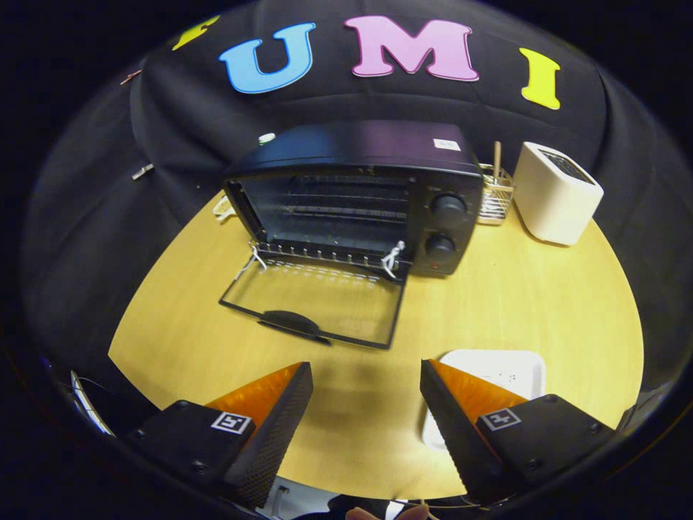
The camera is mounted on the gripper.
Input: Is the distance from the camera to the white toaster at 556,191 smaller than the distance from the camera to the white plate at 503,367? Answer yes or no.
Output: no
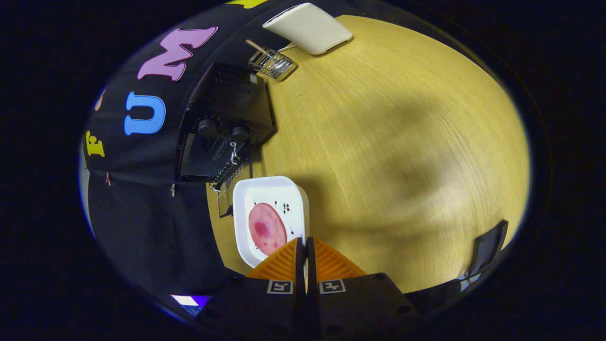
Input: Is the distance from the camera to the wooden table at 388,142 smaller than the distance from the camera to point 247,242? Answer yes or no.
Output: yes
